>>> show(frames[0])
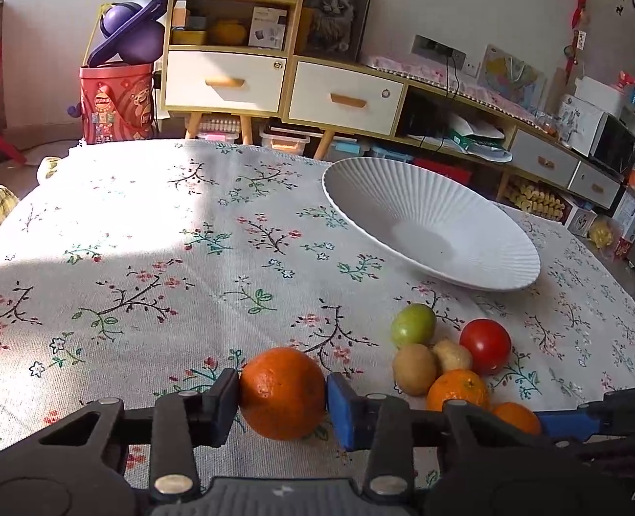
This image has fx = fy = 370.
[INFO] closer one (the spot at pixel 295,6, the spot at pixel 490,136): The spot at pixel 295,6
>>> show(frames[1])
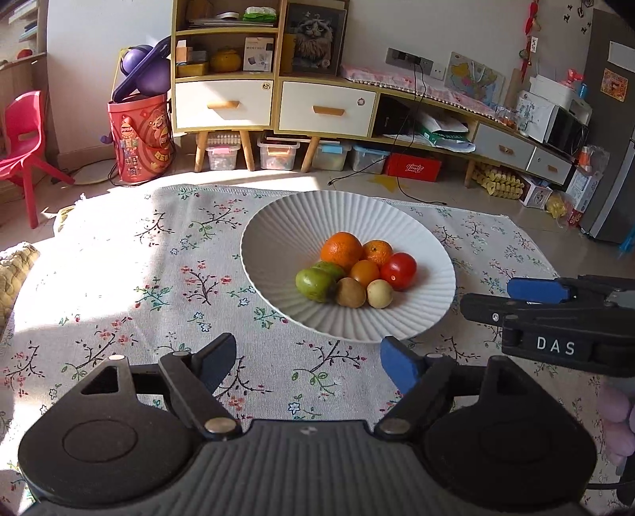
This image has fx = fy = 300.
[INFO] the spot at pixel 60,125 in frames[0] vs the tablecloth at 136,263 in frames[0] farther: The spot at pixel 60,125 in frames[0]
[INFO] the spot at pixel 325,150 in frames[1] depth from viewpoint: 117 cm
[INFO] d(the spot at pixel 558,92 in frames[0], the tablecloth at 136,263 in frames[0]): 204 cm
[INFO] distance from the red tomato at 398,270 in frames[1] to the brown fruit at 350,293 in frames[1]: 5 cm
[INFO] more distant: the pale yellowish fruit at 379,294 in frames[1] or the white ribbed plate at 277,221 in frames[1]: The white ribbed plate
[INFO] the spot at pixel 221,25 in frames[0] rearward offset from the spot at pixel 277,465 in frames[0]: 86 cm
